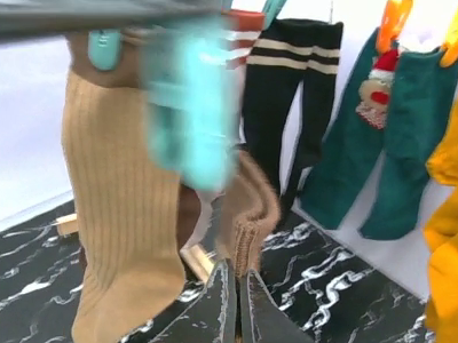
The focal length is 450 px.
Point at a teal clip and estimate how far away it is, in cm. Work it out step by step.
Pixel: (103, 50)
Edge pixels: (88, 50), (119, 50)
Apparent size = 119 - 88 = 31 px
True size ≈ 1.6 cm
Depth = focal length * true size / apparent size = 450 * 1.6 / 31 = 23.2 cm
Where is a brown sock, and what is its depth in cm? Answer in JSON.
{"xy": [245, 238], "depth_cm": 14.9}
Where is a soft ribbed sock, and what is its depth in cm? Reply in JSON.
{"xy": [424, 87], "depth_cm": 47.2}
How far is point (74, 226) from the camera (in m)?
0.63
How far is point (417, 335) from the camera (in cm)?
62.1
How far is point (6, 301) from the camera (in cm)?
53.4
